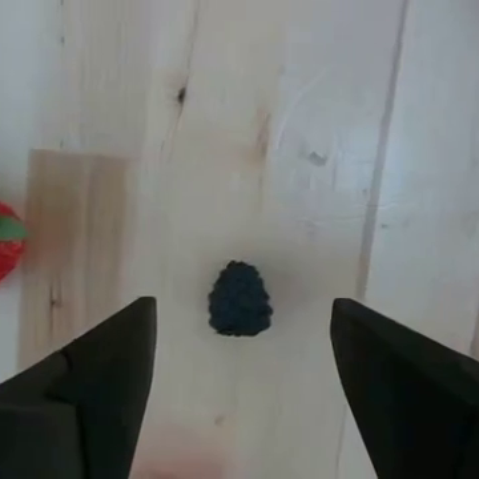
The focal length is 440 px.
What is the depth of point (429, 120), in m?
0.158
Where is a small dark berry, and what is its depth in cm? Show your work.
Position in the image: (241, 298)
Opposite edges: (240, 261), (240, 335)
Apparent size = 335 - 261 = 74 px
Actual size ≈ 2.7 cm
Depth = focal length * actual size / apparent size = 440 * 2.7 / 74 = 16.1 cm
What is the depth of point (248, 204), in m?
0.165
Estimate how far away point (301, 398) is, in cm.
17.2
